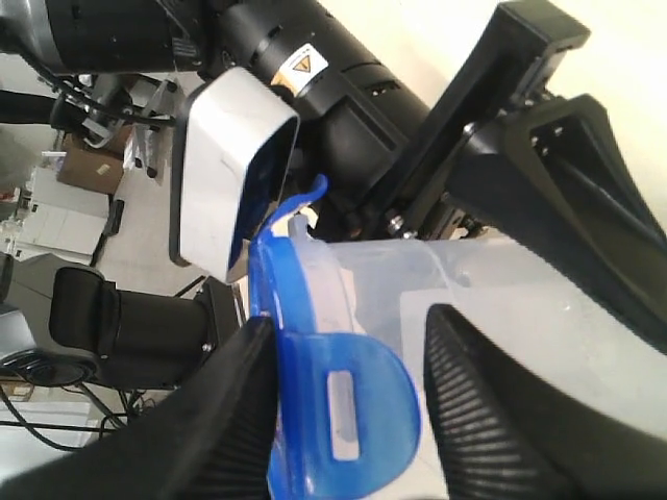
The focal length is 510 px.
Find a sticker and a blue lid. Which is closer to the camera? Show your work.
Sticker: pixel (306, 63), depth ≈ 24.7 cm
Blue lid: pixel (350, 422), depth ≈ 10.7 cm
Compare the depths: 10.7 < 24.7
Closer to the camera: blue lid
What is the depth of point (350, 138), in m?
0.222
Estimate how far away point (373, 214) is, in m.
0.201
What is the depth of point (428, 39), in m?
0.352
